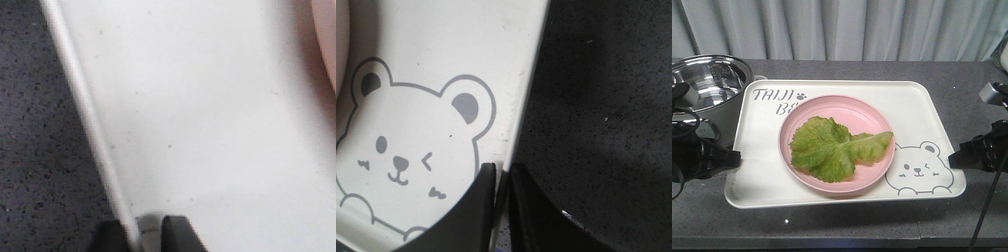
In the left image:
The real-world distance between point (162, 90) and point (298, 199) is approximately 6 cm.
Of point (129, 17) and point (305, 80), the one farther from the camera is point (305, 80).
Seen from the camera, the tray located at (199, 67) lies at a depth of 15 cm.
